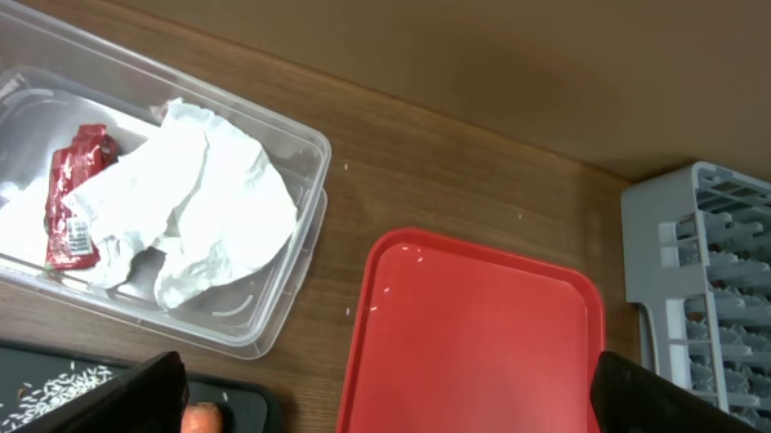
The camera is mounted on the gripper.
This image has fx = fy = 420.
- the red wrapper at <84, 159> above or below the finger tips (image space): Above
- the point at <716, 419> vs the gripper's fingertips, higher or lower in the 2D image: Lower
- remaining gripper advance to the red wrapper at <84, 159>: 0.28 metres
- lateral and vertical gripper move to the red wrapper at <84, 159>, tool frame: Left: 0.27 metres and down: 0.04 metres
